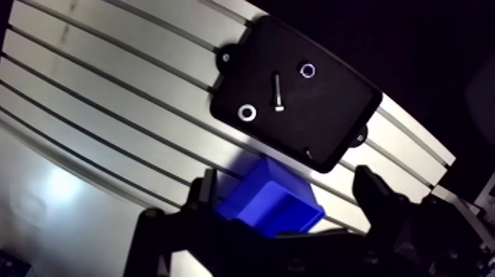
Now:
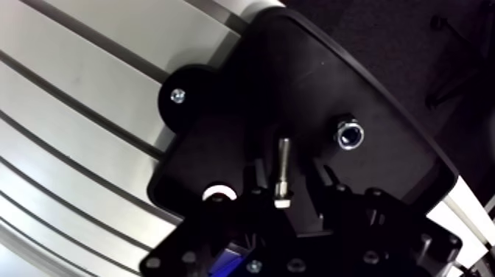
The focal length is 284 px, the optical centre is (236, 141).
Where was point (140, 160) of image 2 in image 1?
[203, 96]
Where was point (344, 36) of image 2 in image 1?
[332, 36]
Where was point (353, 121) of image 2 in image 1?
[309, 63]
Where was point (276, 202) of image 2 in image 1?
[276, 107]
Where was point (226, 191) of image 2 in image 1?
[250, 107]
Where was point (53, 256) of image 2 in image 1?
[128, 187]
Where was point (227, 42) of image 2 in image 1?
[246, 33]
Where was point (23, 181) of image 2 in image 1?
[120, 123]
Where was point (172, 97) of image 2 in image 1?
[223, 58]
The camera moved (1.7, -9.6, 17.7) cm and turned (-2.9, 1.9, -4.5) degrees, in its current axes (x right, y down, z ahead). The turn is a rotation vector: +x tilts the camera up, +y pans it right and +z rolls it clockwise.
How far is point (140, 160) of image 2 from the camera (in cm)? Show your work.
Same point in image 1: (203, 96)
Lens distortion: too large to triangulate
Depth ≈ 19.1 cm
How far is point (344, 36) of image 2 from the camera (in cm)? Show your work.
Same point in image 1: (332, 36)
Lens distortion: too large to triangulate
Depth ≈ 102.8 cm
